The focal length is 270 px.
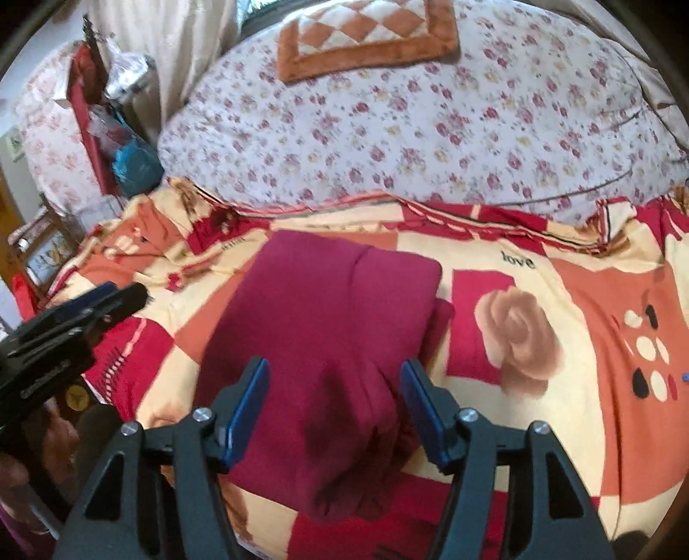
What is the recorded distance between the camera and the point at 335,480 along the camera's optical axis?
0.125 meters

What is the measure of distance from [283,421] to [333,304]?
0.312ft

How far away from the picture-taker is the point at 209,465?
0.055 metres

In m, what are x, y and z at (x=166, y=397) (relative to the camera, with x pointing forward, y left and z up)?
(0.252, 0.198, -0.123)

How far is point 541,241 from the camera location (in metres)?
0.332

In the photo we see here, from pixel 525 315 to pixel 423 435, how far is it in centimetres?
22.7

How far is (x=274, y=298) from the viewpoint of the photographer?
22.2cm

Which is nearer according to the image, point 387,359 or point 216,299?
point 387,359

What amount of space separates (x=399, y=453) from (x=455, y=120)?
0.507m

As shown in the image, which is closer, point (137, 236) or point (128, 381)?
point (128, 381)

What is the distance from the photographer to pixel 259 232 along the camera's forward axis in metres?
0.513

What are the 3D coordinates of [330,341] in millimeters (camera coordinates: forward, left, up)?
(182, 1, -33)

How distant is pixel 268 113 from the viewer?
51.3 centimetres

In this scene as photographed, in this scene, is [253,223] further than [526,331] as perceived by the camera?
Yes

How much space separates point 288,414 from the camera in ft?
0.506

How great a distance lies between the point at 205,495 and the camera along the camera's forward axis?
1.69 inches

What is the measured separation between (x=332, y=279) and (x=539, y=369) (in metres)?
0.210
